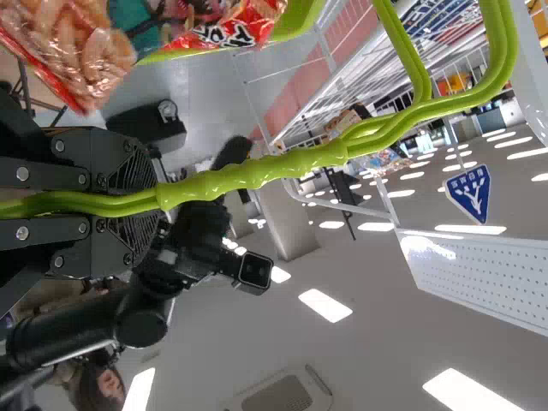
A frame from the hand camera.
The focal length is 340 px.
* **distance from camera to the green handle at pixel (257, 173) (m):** 0.15
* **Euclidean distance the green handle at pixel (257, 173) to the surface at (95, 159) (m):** 0.07
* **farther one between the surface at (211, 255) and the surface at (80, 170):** surface at (211, 255)
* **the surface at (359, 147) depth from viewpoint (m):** 0.16
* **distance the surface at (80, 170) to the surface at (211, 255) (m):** 0.26
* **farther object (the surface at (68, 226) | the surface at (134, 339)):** surface at (134, 339)
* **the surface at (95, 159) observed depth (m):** 0.15
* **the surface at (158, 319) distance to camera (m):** 0.44
